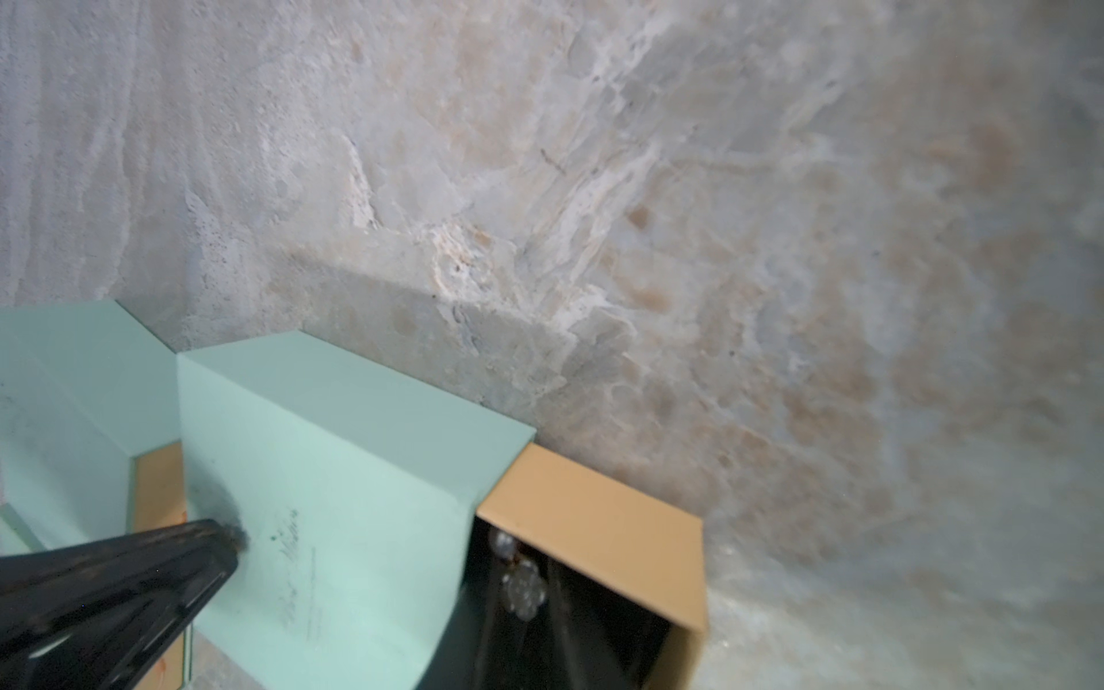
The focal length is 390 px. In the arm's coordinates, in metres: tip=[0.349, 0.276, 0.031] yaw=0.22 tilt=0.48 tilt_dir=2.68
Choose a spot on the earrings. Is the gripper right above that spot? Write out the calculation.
Earrings: at (522, 587)
Spot straight below the gripper: (530, 566)
Gap right in the picture ≈ 0.001 m
Gap up in the picture ≈ 0.000 m
Picture right, in the arm's axes = (cos(yaw), sin(yaw)) = (cos(0.22), sin(0.22)) = (0.976, 0.218)
Picture up, in the arm's axes = (-sin(yaw), cos(yaw)) = (-0.218, 0.976)
Move = gap right * picture right + gap up * picture up = 0.001 * (0.976, 0.218) + 0.000 * (-0.218, 0.976) = (0.001, 0.000) m
Target = tip + move = (0.349, 0.276) + (0.001, 0.000) = (0.350, 0.276) m
Distance to move = sqrt(0.001^2 + 0.000^2) = 0.001 m
Lined up (within 0.02 m)? 0.001 < 0.02, so yes
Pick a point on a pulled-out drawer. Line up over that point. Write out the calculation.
Pulled-out drawer: at (596, 513)
Spot straight below the gripper: (530, 566)
Gap right in the picture ≈ 0.017 m
Gap up in the picture ≈ 0.019 m
Picture right, in the arm's axes = (cos(yaw), sin(yaw)) = (cos(0.22), sin(0.22)) = (0.976, 0.218)
Picture up, in the arm's axes = (-sin(yaw), cos(yaw)) = (-0.218, 0.976)
Move = gap right * picture right + gap up * picture up = 0.017 * (0.976, 0.218) + 0.019 * (-0.218, 0.976) = (0.012, 0.022) m
Target = tip + move = (0.349, 0.276) + (0.012, 0.022) = (0.361, 0.298) m
Distance to move = sqrt(0.012^2 + 0.022^2) = 0.025 m
Lined up before moving (within 0.02 m)? 0.025 >= 0.02, so no
